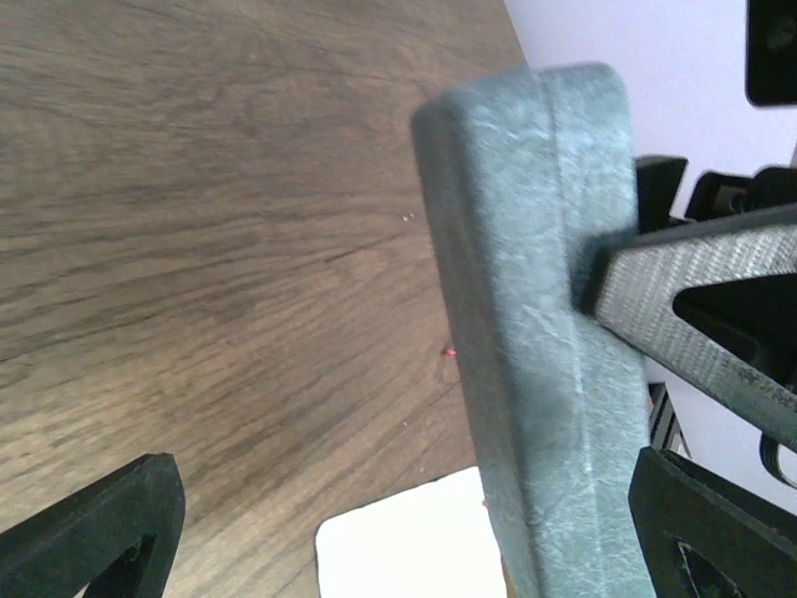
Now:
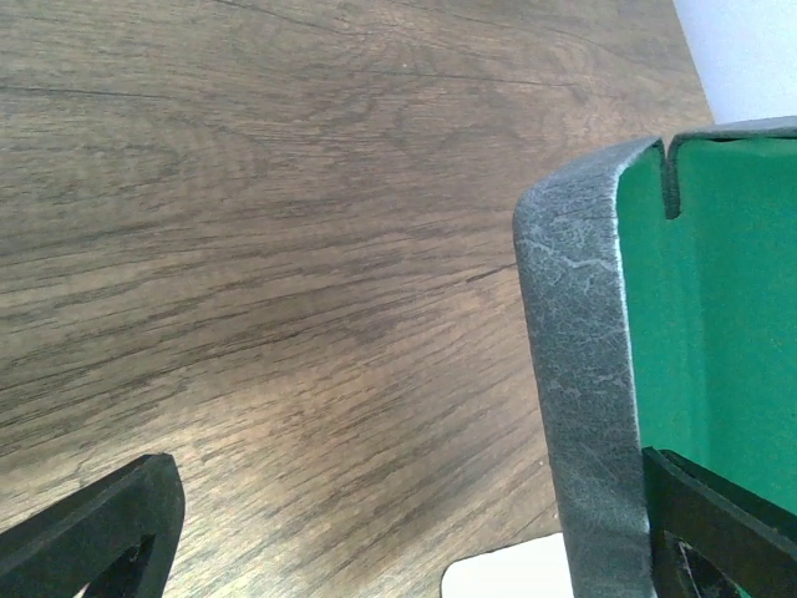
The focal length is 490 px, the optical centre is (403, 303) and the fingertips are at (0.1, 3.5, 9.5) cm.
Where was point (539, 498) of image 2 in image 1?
[405, 455]
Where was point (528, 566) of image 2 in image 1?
[401, 518]
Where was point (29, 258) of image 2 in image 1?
out of view
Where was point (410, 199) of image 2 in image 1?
[264, 185]
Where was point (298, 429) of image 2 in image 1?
[158, 408]
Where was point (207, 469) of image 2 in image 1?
[59, 454]
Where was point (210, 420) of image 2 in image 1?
[59, 405]
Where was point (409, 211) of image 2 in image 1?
[263, 196]
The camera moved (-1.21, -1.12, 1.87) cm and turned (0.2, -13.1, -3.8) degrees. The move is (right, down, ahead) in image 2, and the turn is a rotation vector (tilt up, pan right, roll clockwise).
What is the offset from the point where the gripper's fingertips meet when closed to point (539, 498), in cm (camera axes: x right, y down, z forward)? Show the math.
Match in image 1: (405, 455)
Lens distortion: small
With the camera's turn undone = (405, 455) rotated by (-0.2, 13.1, 3.8) degrees = (509, 464)
Disparity in y = 464 - 498 = -34 px
Pixels from centre = 464 - 303 = 161 px
Depth = (focal length · move down - pixels from centre · move ahead) / disparity = (490 · (-1.12) - 161 · 1.87) / (-34) = (-548.8 - 301.07) / (-34) = -849.87 / (-34) = 25.0 cm
Right of the camera ≈ 7.0 cm
Down from the camera ≈ 10.1 cm
From the fingertips = (right, down, depth) - fingertips = (7.0, 10.1, 25.0) - (0.1, 3.5, 9.5) = (6.9, 6.6, 15.5) cm
Between the fingers? no
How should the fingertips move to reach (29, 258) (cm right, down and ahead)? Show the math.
Match in image 1: out of view, so can't triangulate
Depth by eye ≈ 14.4 cm
Right of the camera ≈ -11.2 cm
Down from the camera ≈ -1.3 cm
From the fingertips = (right, down, depth) - fingertips = (-11.2, -1.3, 14.4) - (0.1, 3.5, 9.5) = (-11.3, -4.8, 4.9) cm
Between the fingers? no
